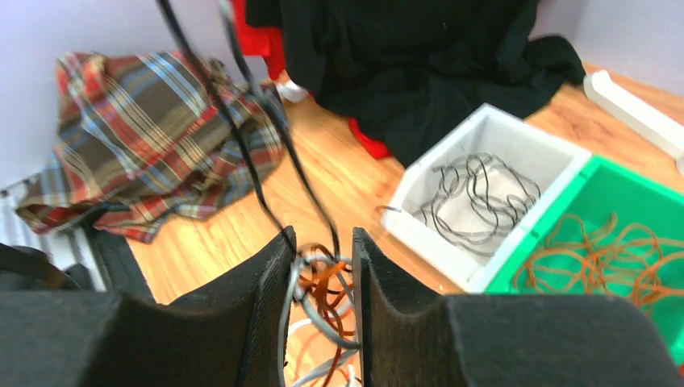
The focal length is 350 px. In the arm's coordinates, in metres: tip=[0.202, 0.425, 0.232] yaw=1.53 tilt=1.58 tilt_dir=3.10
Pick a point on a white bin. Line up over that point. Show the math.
White bin: pixel (436, 246)
Spot straight below the gripper: (353, 368)
Gap right in the picture ~ 0.085 m
Gap up in the picture ~ 0.097 m
Picture right, in the arm's axes = (cos(yaw), sin(yaw)) = (cos(1.53), sin(1.53)) = (0.041, 0.999)
Picture up, in the arm's axes = (-sin(yaw), cos(yaw)) = (-0.999, 0.041)
Move = gap right * picture right + gap up * picture up = 0.085 * (0.041, 0.999) + 0.097 * (-0.999, 0.041) = (-0.093, 0.089) m
Target = tip + move = (0.202, 0.425) + (-0.093, 0.089) = (0.109, 0.514) m
Distance to move = sqrt((-0.093)**2 + 0.089**2) = 0.129 m
Lined up before the move (within 0.02 m)? 0.129 >= 0.02, so no
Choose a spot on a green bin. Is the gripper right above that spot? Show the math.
Green bin: pixel (548, 213)
Spot straight below the gripper: (353, 368)
Gap right in the picture ~ 0.178 m
Gap up in the picture ~ 0.100 m
Picture right, in the arm's axes = (cos(yaw), sin(yaw)) = (cos(1.53), sin(1.53)) = (0.041, 0.999)
Picture up, in the arm's axes = (-sin(yaw), cos(yaw)) = (-0.999, 0.041)
Move = gap right * picture right + gap up * picture up = 0.178 * (0.041, 0.999) + 0.100 * (-0.999, 0.041) = (-0.093, 0.182) m
Target = tip + move = (0.202, 0.425) + (-0.093, 0.182) = (0.109, 0.607) m
Distance to move = sqrt((-0.093)**2 + 0.182**2) = 0.204 m
Lined up (within 0.02 m)? 0.204 >= 0.02, so no
